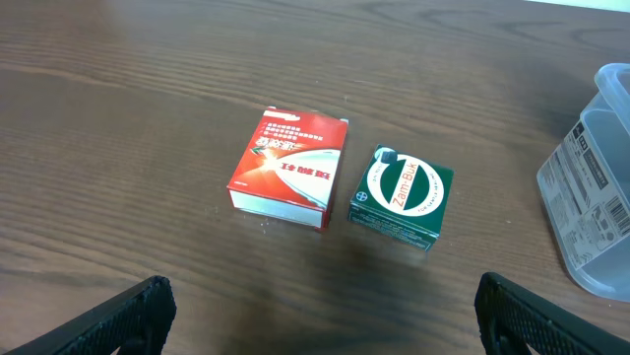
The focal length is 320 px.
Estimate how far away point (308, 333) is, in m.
0.193
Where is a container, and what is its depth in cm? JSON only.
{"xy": [583, 177], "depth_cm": 20.4}
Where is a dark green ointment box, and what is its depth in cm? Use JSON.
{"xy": [401, 195], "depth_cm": 22.6}
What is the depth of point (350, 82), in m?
0.347
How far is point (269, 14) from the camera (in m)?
0.430
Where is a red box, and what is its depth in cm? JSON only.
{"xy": [283, 177], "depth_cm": 22.7}
